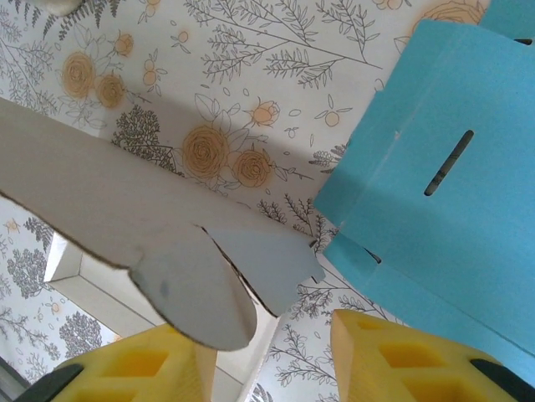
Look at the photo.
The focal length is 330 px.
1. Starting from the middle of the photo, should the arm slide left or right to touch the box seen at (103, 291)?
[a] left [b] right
[a] left
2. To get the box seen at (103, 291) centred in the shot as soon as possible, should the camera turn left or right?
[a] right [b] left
[b] left
